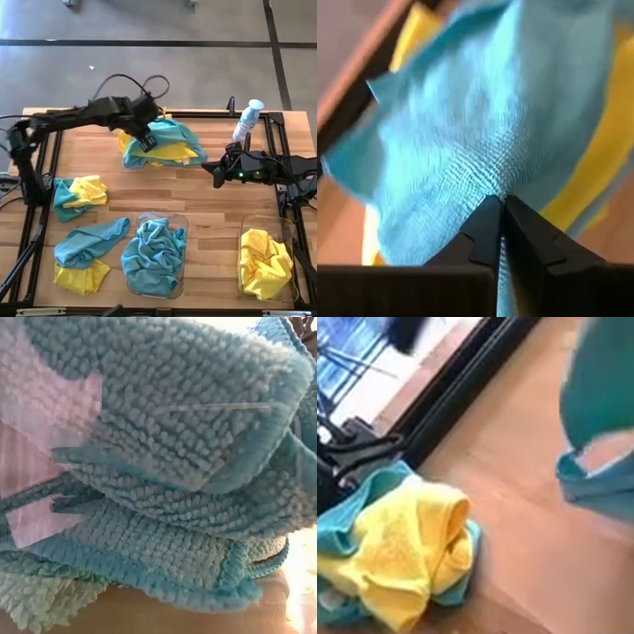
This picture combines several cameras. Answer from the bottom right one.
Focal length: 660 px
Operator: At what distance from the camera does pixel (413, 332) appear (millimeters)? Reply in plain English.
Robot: The range from the camera to pixel (413, 332) is 250 millimeters.
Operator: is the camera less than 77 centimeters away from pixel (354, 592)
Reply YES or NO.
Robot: YES.
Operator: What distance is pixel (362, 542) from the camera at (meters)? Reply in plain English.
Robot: The depth of pixel (362, 542) is 0.532 meters.
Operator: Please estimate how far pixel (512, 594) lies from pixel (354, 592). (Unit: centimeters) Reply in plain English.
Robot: Pixel (512, 594) and pixel (354, 592) are 13.5 centimeters apart.
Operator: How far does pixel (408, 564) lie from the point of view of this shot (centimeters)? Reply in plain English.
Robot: Pixel (408, 564) lies at roughly 48.8 centimeters from the camera.
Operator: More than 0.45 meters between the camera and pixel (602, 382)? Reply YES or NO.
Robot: NO.
